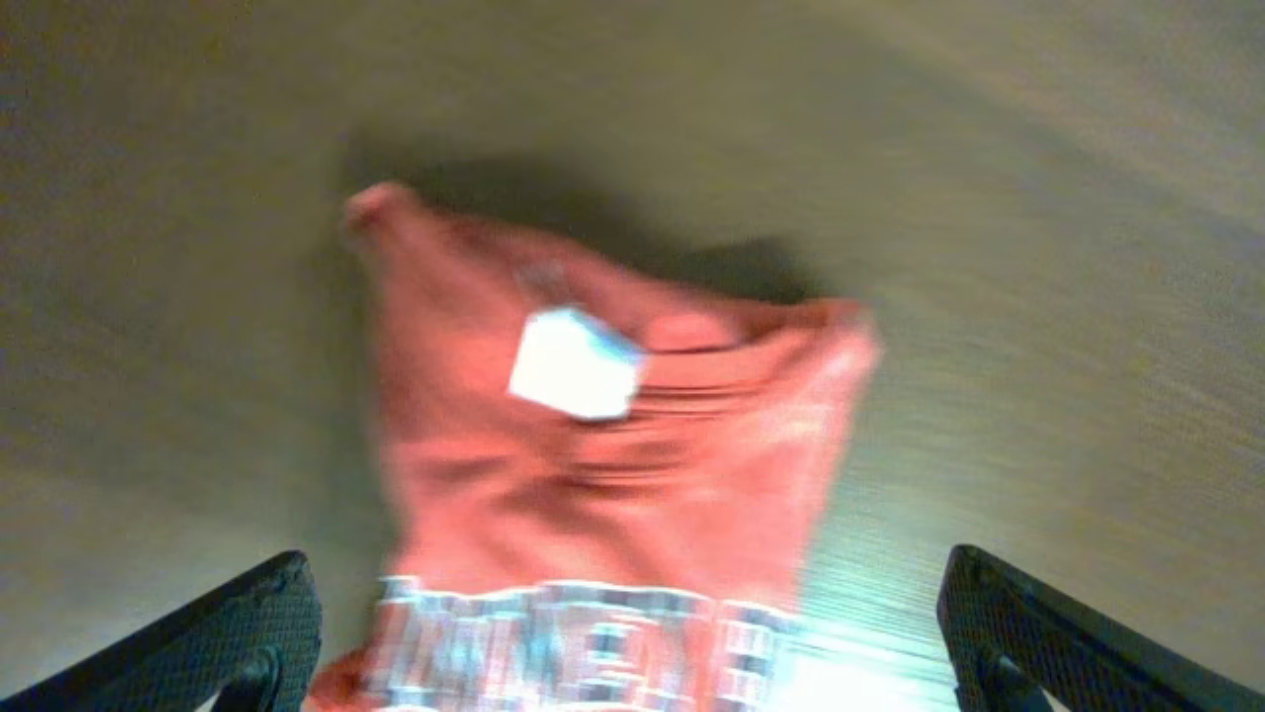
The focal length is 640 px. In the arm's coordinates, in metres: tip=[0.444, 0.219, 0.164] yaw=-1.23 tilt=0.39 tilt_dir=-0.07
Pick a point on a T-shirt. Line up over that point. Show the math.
T-shirt: pixel (595, 564)
Going straight down, the gripper lands at: (569, 420)
Gap right in the image ≈ 0.009 m
Gap up in the image ≈ -0.049 m
Image right, in the arm's axes = (cos(yaw), sin(yaw)) = (cos(-1.23), sin(-1.23)) = (0.334, -0.942)
Image up, in the arm's axes = (-sin(yaw), cos(yaw)) = (0.942, 0.334)
Move = gap right * image right + gap up * image up = 0.009 * (0.334, -0.942) + (-0.049) * (0.942, 0.334) = (-0.043, -0.025) m
Target = tip + move = (0.444, 0.219) + (-0.043, -0.025) = (0.401, 0.194) m
Length of the move = sqrt((-0.043)^2 + (-0.025)^2) = 0.050 m
Lined up already (within 0.02 m)? 0.050 >= 0.02, so no
